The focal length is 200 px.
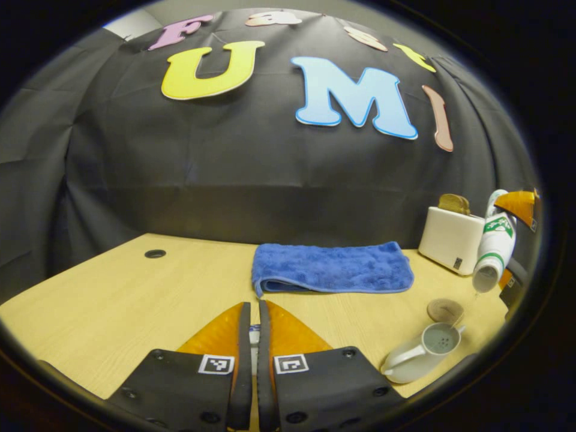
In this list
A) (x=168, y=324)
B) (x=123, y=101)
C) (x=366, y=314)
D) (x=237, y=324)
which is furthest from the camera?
(x=123, y=101)

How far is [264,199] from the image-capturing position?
1.824ft

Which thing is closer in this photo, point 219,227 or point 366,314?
point 366,314

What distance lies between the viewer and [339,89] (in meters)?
0.47

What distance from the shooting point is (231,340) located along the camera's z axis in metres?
0.08

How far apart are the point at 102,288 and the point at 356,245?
2.263ft

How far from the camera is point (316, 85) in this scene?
18.56 inches

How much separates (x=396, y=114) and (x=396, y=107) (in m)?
0.04

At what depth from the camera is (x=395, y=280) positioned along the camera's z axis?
0.36m

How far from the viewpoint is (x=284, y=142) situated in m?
0.52

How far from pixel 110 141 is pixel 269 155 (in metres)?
0.59

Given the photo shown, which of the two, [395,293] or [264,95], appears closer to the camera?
[395,293]

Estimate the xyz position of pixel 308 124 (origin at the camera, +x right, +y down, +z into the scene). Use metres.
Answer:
(0.068, -0.298, 0.503)

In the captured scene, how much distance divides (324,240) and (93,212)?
85.5cm

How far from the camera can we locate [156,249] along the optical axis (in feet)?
1.54

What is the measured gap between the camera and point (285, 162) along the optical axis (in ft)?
1.74

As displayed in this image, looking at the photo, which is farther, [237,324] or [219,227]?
[219,227]

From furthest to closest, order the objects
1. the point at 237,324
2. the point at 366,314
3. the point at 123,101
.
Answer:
1. the point at 123,101
2. the point at 366,314
3. the point at 237,324

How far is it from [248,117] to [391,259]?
0.59 metres

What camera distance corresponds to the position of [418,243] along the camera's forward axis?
0.59m

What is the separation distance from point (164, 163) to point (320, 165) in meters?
0.48

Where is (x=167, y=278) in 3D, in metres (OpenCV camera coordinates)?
(-0.247, 0.150, 0.329)

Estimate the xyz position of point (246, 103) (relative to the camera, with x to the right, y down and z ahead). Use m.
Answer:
(-0.107, -0.387, 0.485)
